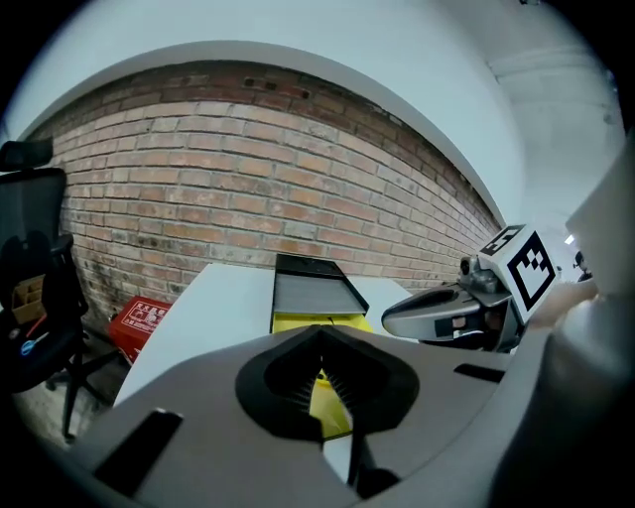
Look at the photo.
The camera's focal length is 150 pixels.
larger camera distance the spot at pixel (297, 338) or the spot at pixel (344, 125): The spot at pixel (344, 125).
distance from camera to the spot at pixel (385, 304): 47.7 centimetres.
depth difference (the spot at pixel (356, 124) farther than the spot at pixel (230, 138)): 7.8 centimetres.
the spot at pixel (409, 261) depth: 71.2 centimetres.
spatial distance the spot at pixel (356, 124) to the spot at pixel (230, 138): 42.7 centimetres.
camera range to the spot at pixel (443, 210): 67.5 centimetres.
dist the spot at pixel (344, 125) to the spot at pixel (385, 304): 63.9 centimetres.
